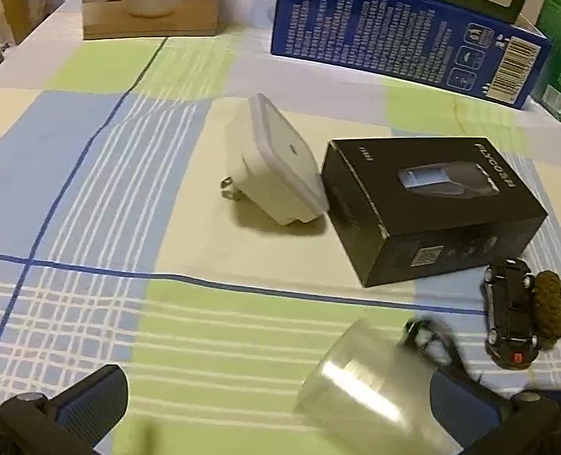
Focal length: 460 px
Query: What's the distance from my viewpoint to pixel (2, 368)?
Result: roughly 183 mm
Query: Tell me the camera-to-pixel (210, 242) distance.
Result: roughly 257 mm
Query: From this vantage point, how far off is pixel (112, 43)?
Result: roughly 401 mm
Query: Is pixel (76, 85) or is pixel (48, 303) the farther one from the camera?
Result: pixel (76, 85)
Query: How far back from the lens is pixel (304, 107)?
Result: roughly 367 mm
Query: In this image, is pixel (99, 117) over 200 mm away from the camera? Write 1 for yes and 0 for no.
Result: 1
